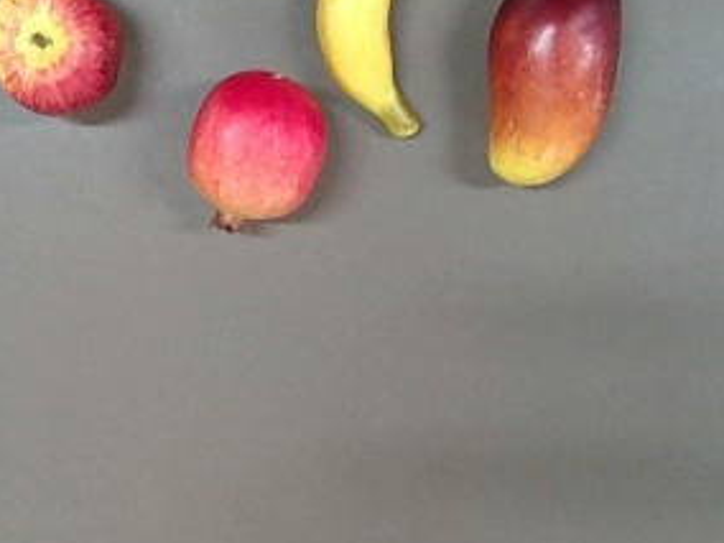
**In a y-up frame laid over the photo, is the y component of the offset vector from the apple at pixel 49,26 toward the pink fruit at pixel 258,136 positive or negative?
(a) positive
(b) negative**
(b)

**If this photo were cut into a left photo and a right photo, which one, left or right, would the apple mostly be missing from?
(a) right
(b) left**
(a)

**Would swinging the camera right bring the apple closer to the middle of the image?
(a) yes
(b) no**
(b)

